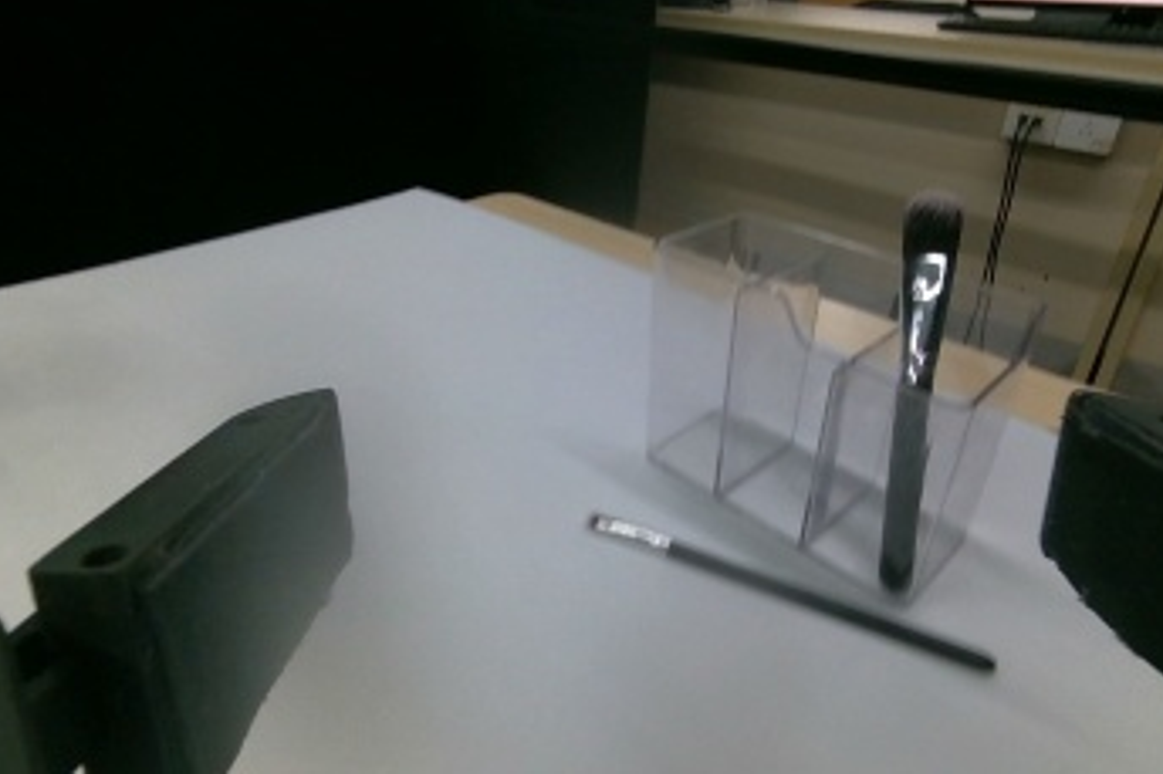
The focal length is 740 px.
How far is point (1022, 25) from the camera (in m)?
1.40
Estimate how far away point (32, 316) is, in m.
0.43
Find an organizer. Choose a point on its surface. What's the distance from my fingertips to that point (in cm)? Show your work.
Where the fingertips would meet: at (685, 409), depth ≈ 11.2 cm
Organizer: at (775, 393), depth ≈ 25.9 cm
Ahead = object depth − fingertip depth = 25.9 − 11.2 = 14.7 cm
Right of the fingertips ≈ 4.3 cm
Down from the fingertips ≈ 0.3 cm
Total distance = √(ahead² + right² + down²) = √(14.7² + 4.3² + 0.3²) = 15.3 cm
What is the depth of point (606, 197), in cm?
145.6
